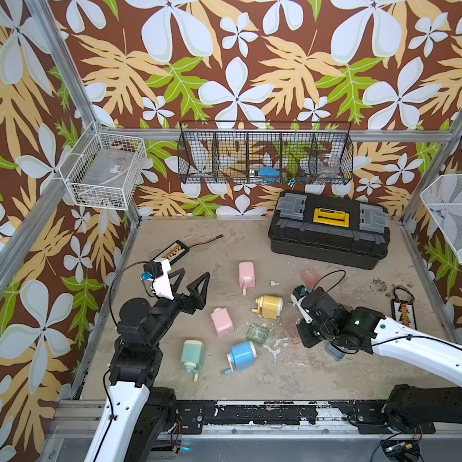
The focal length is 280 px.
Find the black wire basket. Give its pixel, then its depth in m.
(272, 153), 1.002 m
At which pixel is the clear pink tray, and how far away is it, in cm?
(310, 276), 104.1 cm
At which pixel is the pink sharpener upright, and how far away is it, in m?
(246, 268), 0.972 m
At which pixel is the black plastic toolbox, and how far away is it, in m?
(343, 230), 0.951 m
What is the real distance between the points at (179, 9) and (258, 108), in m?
0.32
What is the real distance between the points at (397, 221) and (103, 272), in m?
1.22
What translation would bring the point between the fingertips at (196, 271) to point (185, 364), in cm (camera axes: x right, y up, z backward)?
-4.6, -26.6, -7.5
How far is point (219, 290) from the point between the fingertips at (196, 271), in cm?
31.4
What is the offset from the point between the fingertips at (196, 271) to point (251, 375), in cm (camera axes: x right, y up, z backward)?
13.9, -31.7, -11.6
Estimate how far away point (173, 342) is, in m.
0.89
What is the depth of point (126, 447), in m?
0.48
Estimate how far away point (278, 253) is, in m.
1.10
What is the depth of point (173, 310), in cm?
62.9
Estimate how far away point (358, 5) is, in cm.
69.4
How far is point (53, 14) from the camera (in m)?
0.71
